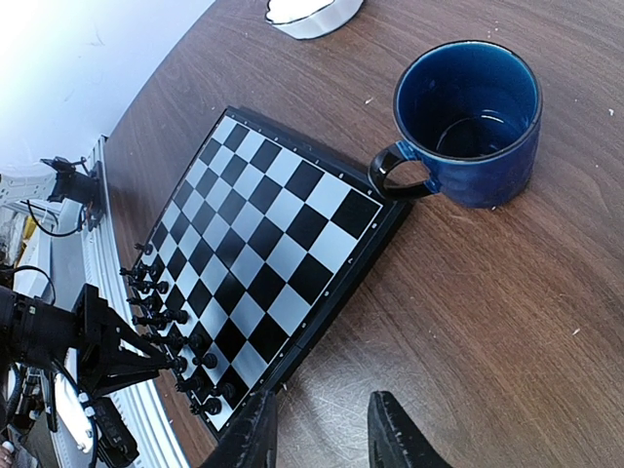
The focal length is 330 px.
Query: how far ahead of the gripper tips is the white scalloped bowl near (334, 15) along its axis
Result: 0.346 metres forward.
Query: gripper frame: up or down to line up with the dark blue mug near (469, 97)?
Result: The gripper should go up.
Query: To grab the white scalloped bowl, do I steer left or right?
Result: Going by the photo, right.
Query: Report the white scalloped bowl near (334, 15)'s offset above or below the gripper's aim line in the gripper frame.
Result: The gripper should go 0.187 metres up.
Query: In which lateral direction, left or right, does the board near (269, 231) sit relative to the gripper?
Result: The board? left.
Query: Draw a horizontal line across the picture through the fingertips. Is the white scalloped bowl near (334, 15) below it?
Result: No.
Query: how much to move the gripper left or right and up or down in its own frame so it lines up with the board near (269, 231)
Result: Shift 0.045 metres to the left and 0.033 metres down.
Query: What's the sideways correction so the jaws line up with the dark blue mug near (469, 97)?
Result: I'd say 0.109 metres to the right.
